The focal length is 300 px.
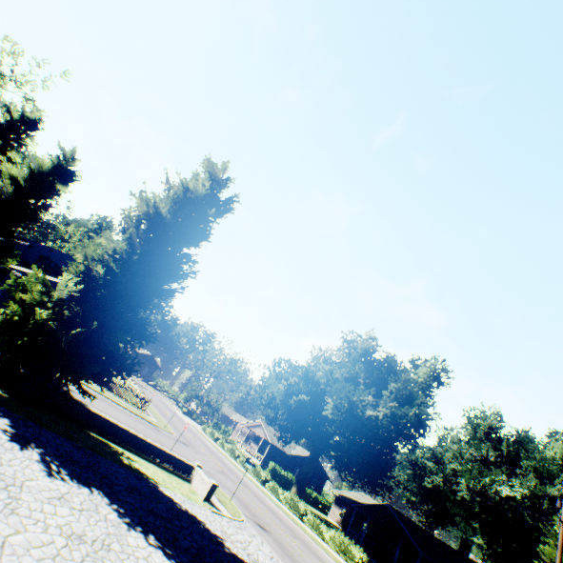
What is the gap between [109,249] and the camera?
1518 cm

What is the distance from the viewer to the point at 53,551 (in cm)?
648

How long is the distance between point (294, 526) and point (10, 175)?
124 feet

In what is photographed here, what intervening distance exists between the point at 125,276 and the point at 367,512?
134 ft

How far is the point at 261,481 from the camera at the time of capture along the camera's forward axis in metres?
35.6

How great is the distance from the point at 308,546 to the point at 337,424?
13.2 m

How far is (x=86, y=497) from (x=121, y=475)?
3603 millimetres

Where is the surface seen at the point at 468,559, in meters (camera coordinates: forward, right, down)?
(34.47, 21.23, 31.67)

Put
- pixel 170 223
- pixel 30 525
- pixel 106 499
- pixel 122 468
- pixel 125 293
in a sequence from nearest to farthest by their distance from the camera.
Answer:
1. pixel 30 525
2. pixel 106 499
3. pixel 122 468
4. pixel 125 293
5. pixel 170 223

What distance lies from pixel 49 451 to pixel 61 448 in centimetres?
92

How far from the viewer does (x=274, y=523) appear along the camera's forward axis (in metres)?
21.5

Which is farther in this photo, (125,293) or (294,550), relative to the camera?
(294,550)

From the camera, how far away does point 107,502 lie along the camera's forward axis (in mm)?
9781

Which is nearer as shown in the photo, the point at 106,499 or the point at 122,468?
the point at 106,499

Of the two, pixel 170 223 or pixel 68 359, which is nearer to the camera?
pixel 68 359

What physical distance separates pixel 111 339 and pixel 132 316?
6.35 ft

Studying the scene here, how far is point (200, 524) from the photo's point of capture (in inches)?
508

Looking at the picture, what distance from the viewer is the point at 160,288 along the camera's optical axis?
612 inches

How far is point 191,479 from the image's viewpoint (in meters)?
18.0

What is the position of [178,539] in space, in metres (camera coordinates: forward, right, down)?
(10.43, -3.55, 8.91)

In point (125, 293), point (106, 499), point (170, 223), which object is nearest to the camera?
point (106, 499)

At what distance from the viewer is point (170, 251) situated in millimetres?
15963

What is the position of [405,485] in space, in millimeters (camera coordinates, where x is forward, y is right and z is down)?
(53774, 21927, 36164)
